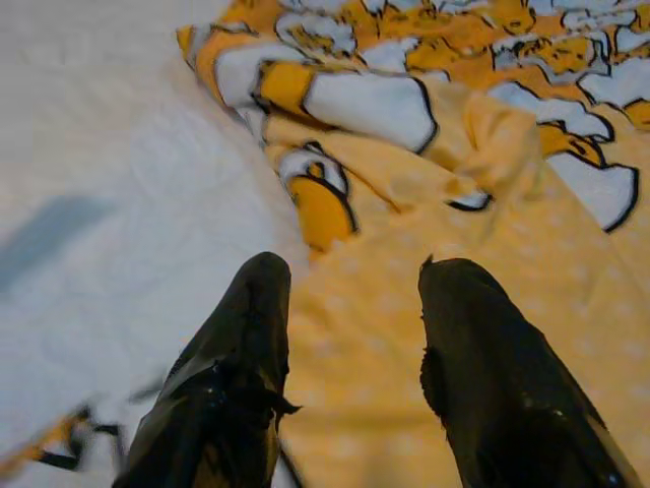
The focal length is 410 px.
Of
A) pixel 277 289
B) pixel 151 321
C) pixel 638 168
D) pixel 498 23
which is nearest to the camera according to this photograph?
pixel 277 289

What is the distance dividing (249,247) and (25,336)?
0.15 meters

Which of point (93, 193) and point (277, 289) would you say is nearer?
point (277, 289)

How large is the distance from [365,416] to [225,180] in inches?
9.95

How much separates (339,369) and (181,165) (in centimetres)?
27.5

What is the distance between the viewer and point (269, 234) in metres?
0.32

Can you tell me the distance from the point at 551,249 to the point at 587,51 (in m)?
0.43

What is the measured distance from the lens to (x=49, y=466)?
198 millimetres

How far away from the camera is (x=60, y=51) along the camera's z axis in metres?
0.63

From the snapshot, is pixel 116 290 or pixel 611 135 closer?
pixel 116 290

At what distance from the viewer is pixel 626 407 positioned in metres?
0.20

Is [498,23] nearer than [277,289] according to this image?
No

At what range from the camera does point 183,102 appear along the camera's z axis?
49.2 cm

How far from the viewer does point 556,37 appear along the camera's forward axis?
59.9 cm

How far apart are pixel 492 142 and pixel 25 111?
0.52m

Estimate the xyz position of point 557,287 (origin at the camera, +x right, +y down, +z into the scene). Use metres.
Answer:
(0.140, 0.029, 0.246)

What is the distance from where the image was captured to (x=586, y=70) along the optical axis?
502mm

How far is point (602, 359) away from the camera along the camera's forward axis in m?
0.22

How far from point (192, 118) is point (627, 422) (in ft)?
1.49

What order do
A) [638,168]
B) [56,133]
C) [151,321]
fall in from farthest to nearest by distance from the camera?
[56,133]
[638,168]
[151,321]

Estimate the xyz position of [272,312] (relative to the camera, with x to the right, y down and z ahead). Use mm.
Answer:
(-10, 14, 78)

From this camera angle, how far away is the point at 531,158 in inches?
11.78

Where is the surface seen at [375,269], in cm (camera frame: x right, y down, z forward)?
(2.9, 1.8, 23.6)
